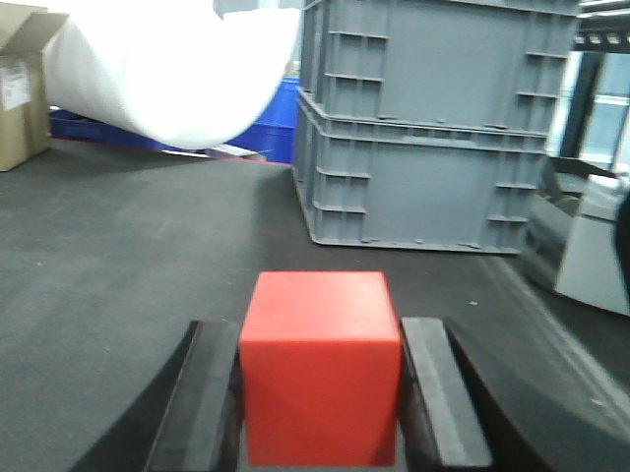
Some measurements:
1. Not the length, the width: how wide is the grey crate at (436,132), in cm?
21.7 cm
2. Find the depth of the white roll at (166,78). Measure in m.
1.180 m
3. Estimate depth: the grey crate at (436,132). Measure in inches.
32.2 in
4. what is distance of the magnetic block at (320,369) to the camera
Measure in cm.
9.9 cm
